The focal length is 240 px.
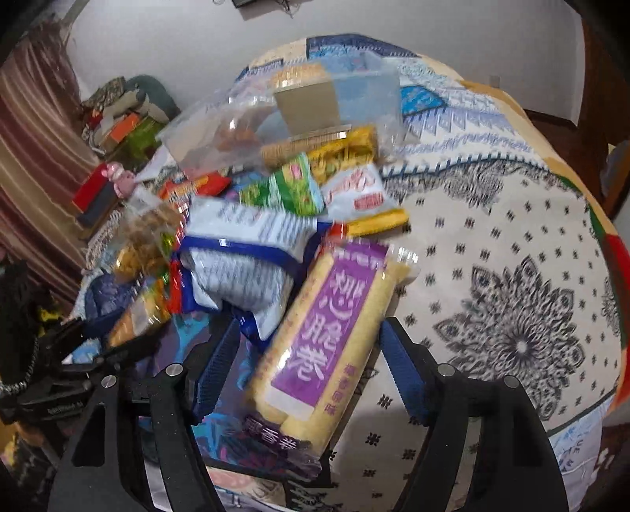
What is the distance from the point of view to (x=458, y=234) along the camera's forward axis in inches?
5.06

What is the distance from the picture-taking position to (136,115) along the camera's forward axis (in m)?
1.124

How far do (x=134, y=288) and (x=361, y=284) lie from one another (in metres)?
0.247

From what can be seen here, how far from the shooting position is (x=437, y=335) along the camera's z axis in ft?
0.360

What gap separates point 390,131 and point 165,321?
0.840 feet

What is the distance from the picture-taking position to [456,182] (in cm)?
14.5

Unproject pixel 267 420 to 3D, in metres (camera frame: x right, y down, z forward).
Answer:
(-0.017, 0.066, 0.085)

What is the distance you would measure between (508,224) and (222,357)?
173mm

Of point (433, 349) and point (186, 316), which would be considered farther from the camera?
point (186, 316)

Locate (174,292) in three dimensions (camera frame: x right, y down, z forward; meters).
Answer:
(-0.082, 0.019, 0.133)

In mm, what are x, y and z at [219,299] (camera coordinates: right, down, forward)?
(-48, 20, 124)

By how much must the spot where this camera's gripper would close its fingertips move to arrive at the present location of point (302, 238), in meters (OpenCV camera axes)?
(-0.004, -0.049, 0.005)

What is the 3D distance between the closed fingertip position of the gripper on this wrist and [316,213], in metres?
0.073

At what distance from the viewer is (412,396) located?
2.72 inches

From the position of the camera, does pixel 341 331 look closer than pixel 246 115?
Yes

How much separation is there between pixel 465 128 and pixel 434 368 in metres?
0.232

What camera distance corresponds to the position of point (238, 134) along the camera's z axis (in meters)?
0.213

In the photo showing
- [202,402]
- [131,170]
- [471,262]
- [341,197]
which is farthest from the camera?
[131,170]

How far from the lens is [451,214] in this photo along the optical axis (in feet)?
0.445

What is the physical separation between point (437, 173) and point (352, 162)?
68 mm

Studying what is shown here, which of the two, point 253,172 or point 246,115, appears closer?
point 246,115

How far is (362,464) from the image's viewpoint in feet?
0.274

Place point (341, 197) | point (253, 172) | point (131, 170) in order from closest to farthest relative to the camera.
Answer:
point (341, 197), point (253, 172), point (131, 170)

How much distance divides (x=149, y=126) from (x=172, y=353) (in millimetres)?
1730

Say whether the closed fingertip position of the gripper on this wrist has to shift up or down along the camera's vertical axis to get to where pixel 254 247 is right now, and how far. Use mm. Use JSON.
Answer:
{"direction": "up", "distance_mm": 43}

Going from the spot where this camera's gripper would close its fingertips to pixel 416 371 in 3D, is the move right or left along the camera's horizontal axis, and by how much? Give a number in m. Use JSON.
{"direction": "right", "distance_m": 0.036}

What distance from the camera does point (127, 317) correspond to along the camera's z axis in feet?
0.517
